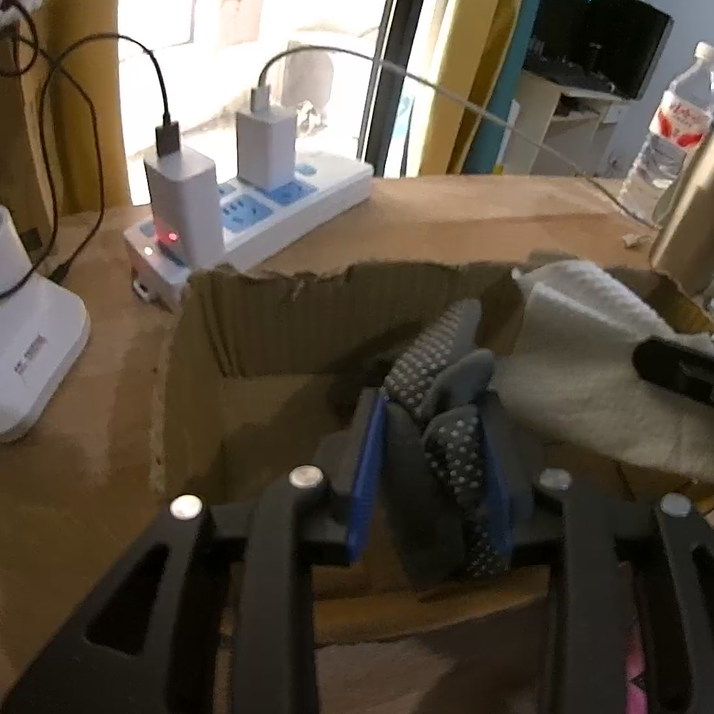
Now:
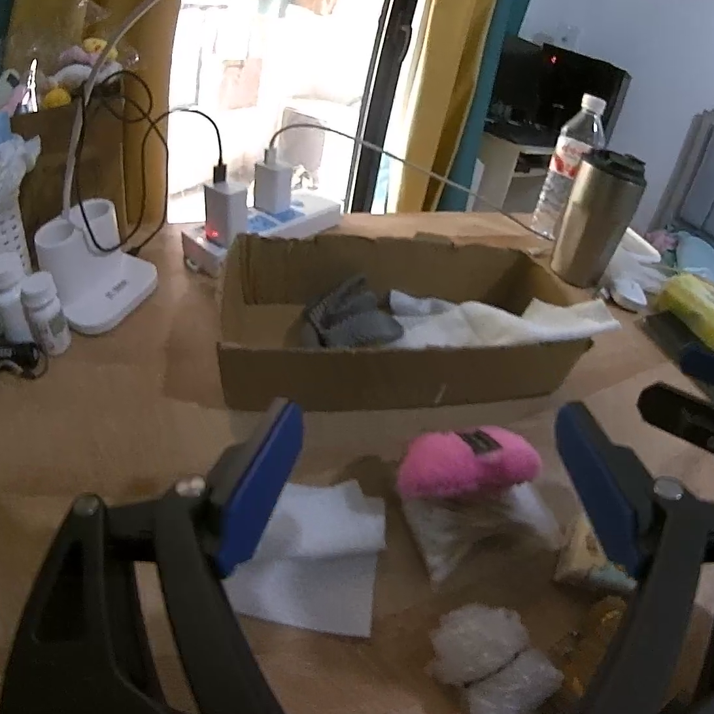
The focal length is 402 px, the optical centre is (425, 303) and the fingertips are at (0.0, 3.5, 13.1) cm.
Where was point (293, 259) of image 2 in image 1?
[302, 308]
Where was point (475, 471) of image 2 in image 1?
out of view
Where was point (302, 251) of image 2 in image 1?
[320, 293]
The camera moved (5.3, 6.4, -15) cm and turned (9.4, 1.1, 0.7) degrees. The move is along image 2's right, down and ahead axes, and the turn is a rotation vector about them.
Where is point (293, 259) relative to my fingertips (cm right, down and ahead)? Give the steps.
Match in image 1: (302, 308)
Lens distortion: small
Without the rotation = (302, 308) rotated by (-9.4, -1.1, -0.7) degrees = (292, 377)
Parallax in y = 377 - 259 = 118 px
Pixels from centre = 377 - 303 = 74 px
Depth = (focal length * move down - pixels from centre * move ahead) / parallax = (402 * 6.4 - 74 * (-15)) / 118 = (2572.8 - (-1110)) / 118 = 3682.8 / 118 = 31.2 cm
Right of the camera: about -10.7 cm
Down from the camera: about -3.6 cm
From the fingertips = (right, down, depth) - fingertips = (-10.7, -3.6, 31.2) - (0.0, 3.5, 13.1) = (-10.7, -7.1, 18.1) cm
Between the fingers? no
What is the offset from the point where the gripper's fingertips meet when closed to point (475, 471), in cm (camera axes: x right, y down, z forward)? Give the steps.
Match in image 1: out of view, so can't triangulate
Depth: about 17.8 cm
Right of the camera: about 2.4 cm
Down from the camera: about 8.0 cm
From the fingertips = (right, down, depth) - fingertips = (2.4, 8.0, 17.8) - (0.0, 3.5, 13.1) = (2.4, 4.5, 4.7) cm
Between the fingers? no
